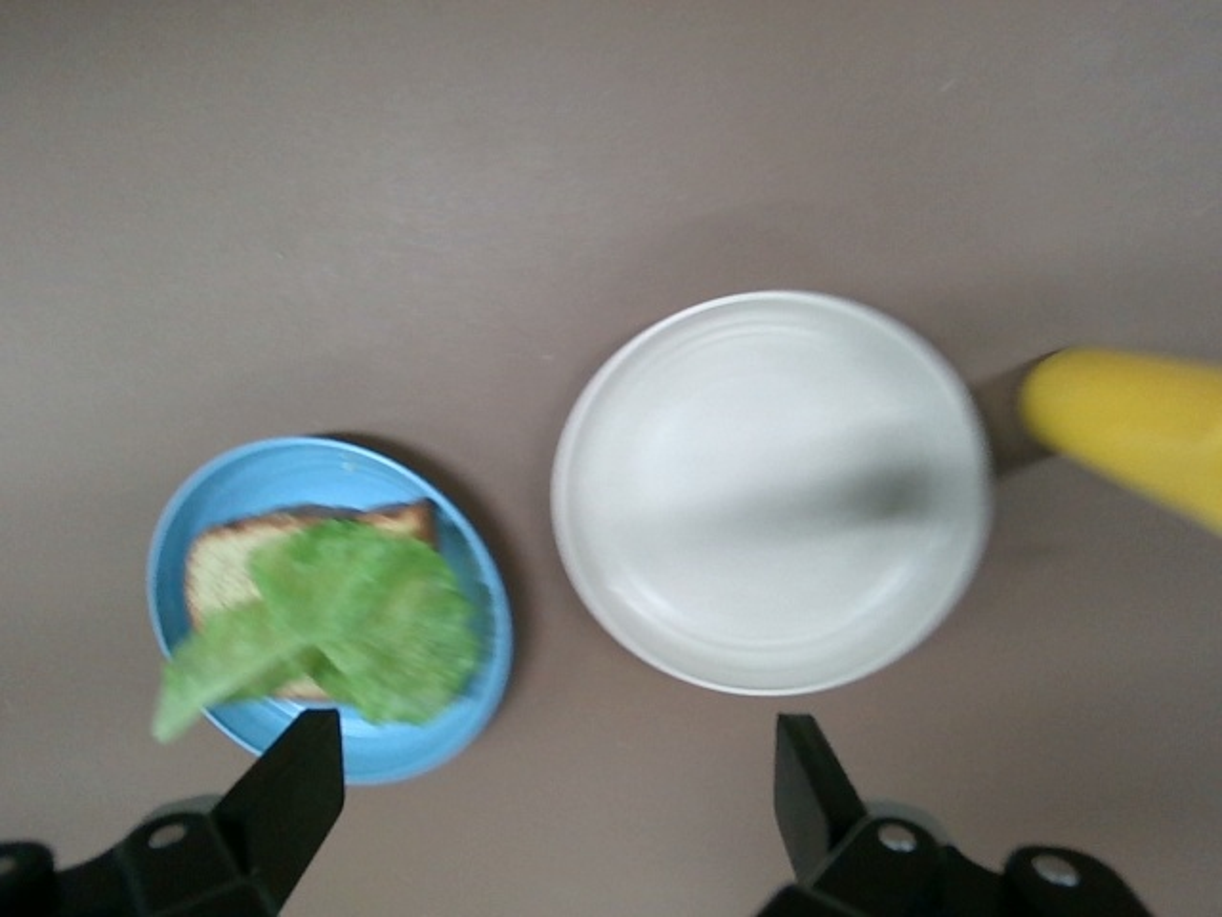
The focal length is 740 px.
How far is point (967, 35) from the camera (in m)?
0.313
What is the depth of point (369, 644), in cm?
37.4
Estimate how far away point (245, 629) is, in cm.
37.2
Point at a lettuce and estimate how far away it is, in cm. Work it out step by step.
Position in the image: (363, 610)
Edges: (189, 634), (474, 615)
Apparent size = sqrt((474 - 189)^2 + (634 - 615)^2) = 286 px
Real size ≈ 15.0 cm
Distance from the camera = focal length * real size / apparent size = 740 * 15.0 / 286 = 38.8 cm
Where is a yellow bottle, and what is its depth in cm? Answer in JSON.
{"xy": [1135, 415], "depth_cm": 25.3}
